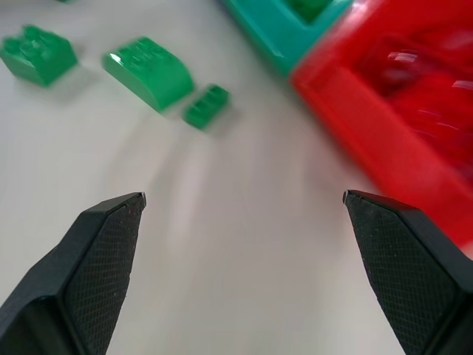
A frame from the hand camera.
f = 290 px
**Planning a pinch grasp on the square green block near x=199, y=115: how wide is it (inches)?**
0.7in

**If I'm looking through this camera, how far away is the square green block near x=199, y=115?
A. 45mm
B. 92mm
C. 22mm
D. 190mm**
D

